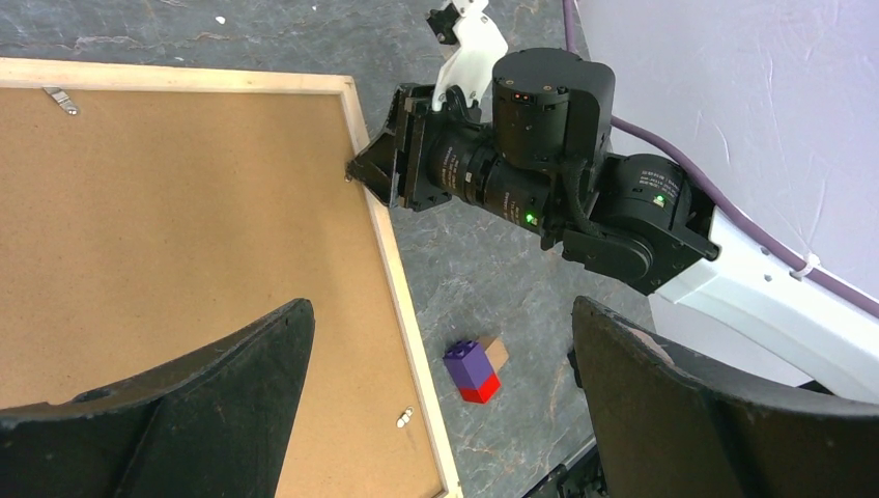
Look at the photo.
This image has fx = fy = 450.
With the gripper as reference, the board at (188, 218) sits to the left.
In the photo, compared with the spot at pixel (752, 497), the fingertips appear higher.
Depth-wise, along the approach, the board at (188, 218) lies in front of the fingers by 15.2 centimeters.
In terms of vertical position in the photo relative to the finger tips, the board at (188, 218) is further up.
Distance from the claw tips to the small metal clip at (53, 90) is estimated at 32.1 centimeters.
